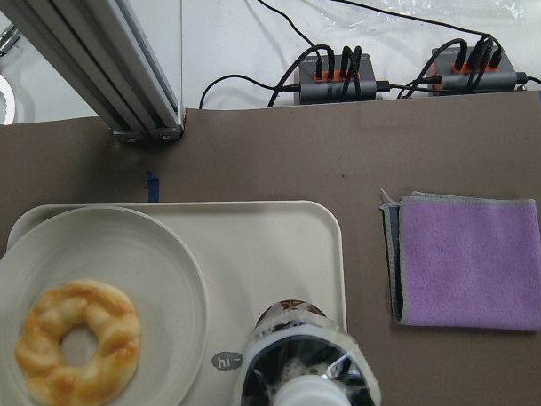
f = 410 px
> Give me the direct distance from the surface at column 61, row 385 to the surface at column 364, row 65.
47.0 centimeters.
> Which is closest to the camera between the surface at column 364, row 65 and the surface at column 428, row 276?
The surface at column 428, row 276.
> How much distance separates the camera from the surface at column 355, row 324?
36.8 centimeters.
